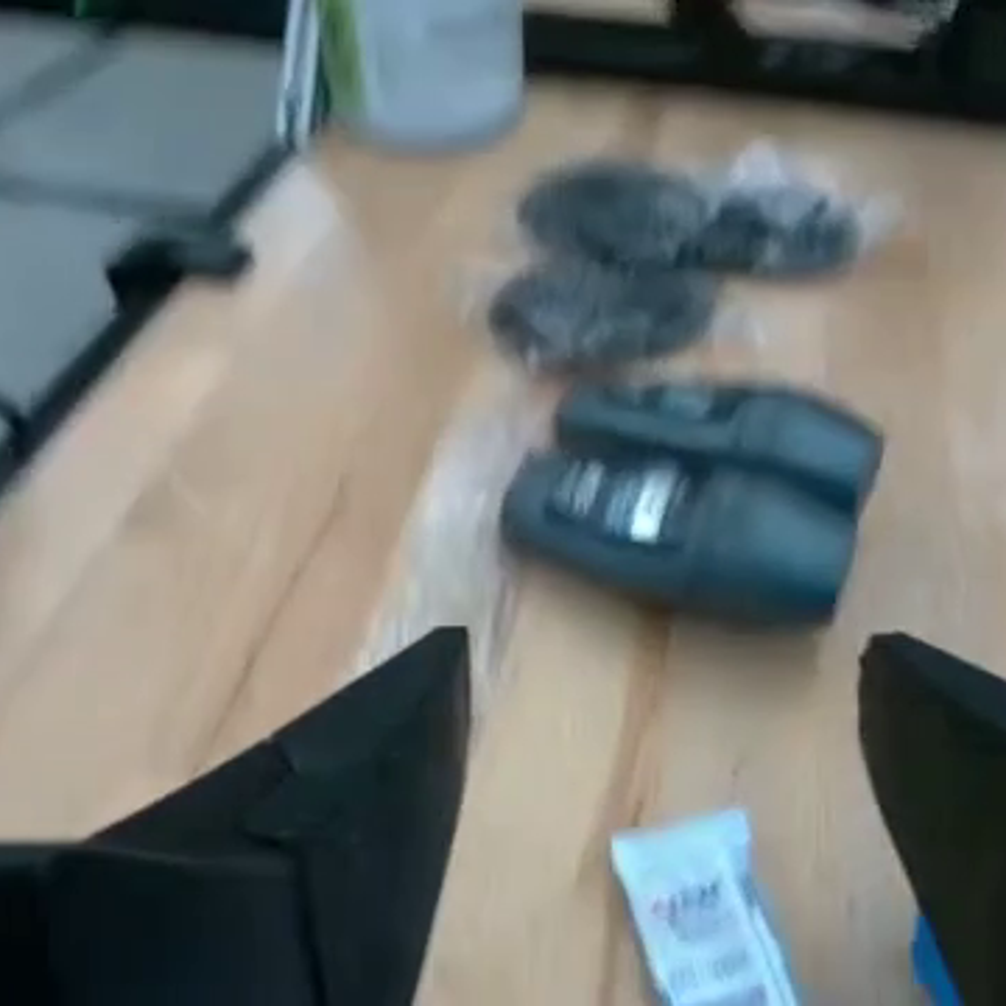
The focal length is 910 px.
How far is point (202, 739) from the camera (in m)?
0.253
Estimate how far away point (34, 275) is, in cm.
171.8
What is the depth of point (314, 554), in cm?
29.8
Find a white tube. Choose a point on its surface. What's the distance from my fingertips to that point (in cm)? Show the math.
Where the fingertips would meet: at (658, 661), depth ≈ 10.9 cm
White tube: at (694, 901), depth ≈ 21.7 cm
Ahead = object depth − fingertip depth = 21.7 − 10.9 = 10.8 cm
Right of the fingertips ≈ 1.9 cm
Down from the fingertips ≈ 7.7 cm
Straight-line distance = √(ahead² + right² + down²) = √(10.8² + 1.9² + 7.7²) = 13.4 cm
